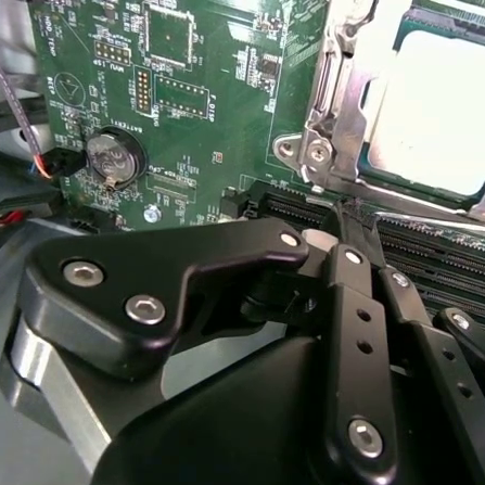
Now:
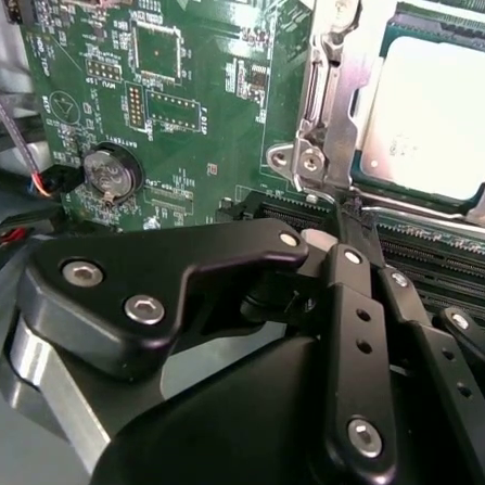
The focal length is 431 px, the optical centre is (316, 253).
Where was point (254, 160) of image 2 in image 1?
[260, 149]
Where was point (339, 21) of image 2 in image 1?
[354, 12]
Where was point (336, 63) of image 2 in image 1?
[349, 55]
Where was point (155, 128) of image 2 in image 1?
[162, 114]
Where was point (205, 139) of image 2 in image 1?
[212, 126]
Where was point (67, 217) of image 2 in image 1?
[66, 201]
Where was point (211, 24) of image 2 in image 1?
[225, 10]
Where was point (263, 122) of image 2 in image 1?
[271, 111]
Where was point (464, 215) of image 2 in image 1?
[467, 211]
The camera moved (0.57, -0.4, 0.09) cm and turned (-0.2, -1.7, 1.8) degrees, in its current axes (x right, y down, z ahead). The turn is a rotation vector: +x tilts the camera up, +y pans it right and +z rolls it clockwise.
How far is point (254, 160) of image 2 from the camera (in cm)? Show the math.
In image 1: (260, 149)
Lens distortion: small
Corrected for the turn = (260, 149) rotated by (0.2, 1.7, -1.8) degrees = (270, 149)
Disparity in x = 270 − 254 = 16 px
Pixels from centre = 270 − 316 = -46 px
Depth = (focal length × move right − pixels from centre × move ahead) / disparity = (431 × 0.57 − (-46) × 0.09) / 16 = (245.67 − (-4.14)) / 16 = 249.81 / 16 = 15.6 cm
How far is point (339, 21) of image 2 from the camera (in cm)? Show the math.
In image 1: (354, 12)
Lens distortion: small
Corrected for the turn = (354, 12) rotated by (0.2, 1.7, -1.8) degrees = (359, 8)
Disparity in x = 359 − 339 = 20 px
Pixels from centre = 359 − 316 = 43 px
Depth = (focal length × move right − pixels from centre × move ahead) / disparity = (431 × 0.57 − 43 × 0.09) / 20 = (245.67 − 3.87) / 20 = 241.8 / 20 = 12.1 cm
